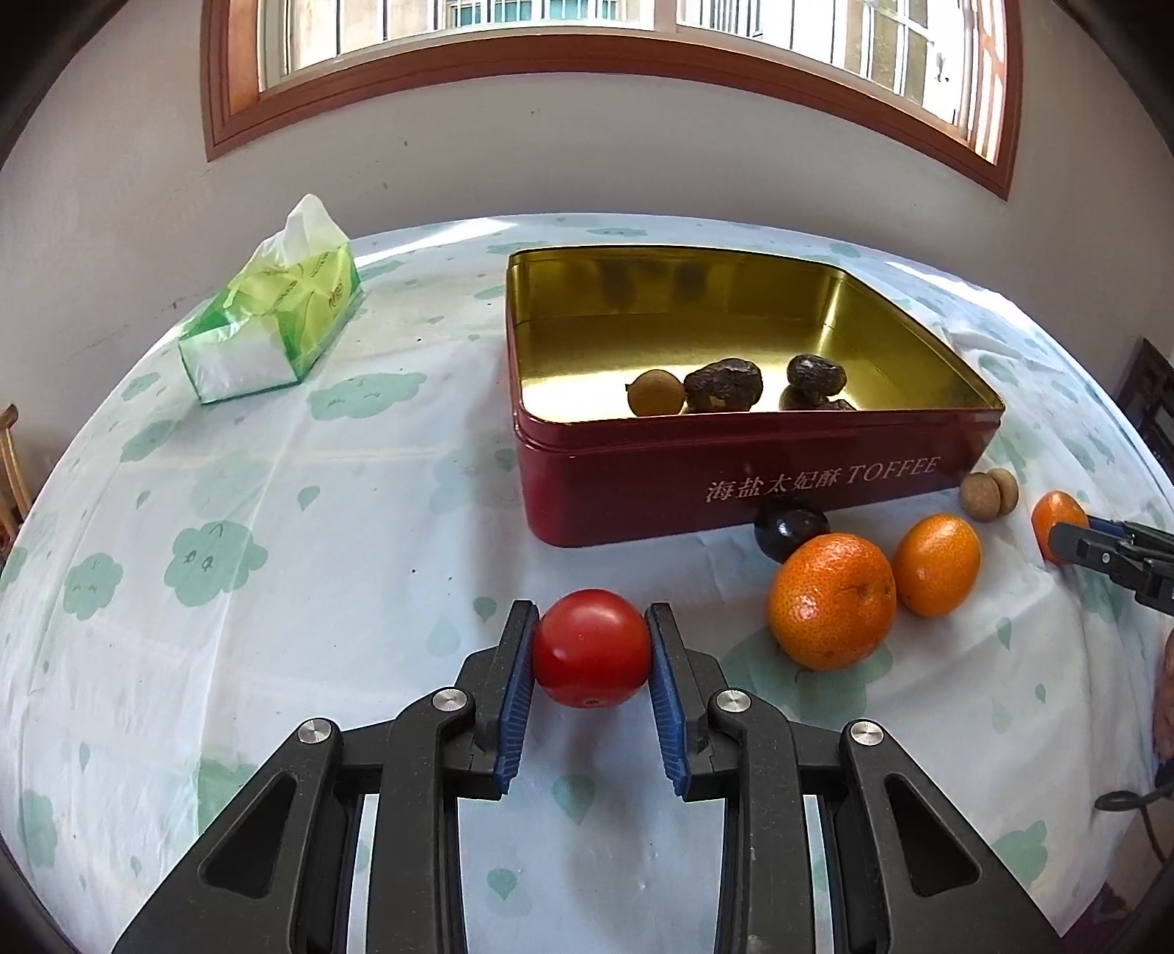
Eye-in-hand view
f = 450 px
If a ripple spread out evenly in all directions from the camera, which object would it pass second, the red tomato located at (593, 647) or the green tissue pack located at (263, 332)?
The green tissue pack
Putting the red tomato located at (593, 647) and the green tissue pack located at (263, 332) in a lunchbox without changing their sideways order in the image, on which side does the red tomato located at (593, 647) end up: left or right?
Right
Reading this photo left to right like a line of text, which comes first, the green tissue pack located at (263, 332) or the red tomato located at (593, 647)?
The green tissue pack
